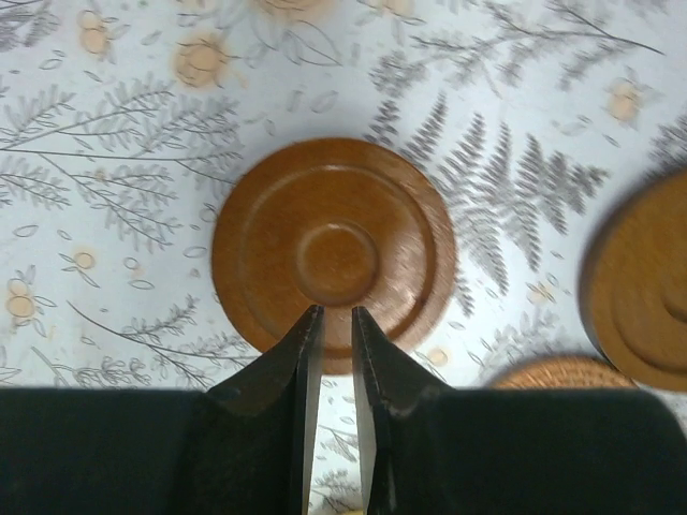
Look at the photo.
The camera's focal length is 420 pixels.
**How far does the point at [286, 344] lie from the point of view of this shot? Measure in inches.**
Approximately 4.1 in

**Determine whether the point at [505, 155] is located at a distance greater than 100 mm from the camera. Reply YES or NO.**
YES

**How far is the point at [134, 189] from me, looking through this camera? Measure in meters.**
Approximately 0.188 m

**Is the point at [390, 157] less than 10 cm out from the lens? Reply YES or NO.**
NO

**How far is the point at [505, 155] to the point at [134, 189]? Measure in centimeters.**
Approximately 16.7 cm

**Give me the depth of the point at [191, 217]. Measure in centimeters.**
Approximately 19.1 cm

